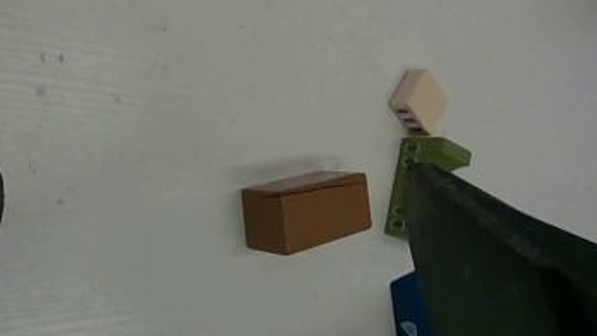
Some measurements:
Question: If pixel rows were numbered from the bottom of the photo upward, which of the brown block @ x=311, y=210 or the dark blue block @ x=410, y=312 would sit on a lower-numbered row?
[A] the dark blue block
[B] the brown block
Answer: A

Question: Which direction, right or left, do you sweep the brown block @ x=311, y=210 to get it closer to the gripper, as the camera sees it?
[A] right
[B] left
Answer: B

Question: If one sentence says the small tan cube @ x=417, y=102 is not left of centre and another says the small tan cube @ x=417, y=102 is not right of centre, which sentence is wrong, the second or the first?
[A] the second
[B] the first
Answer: A

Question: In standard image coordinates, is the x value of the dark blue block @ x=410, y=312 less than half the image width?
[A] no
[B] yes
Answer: A

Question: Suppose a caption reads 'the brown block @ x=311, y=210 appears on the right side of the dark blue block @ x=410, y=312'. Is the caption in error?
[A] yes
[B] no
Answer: A

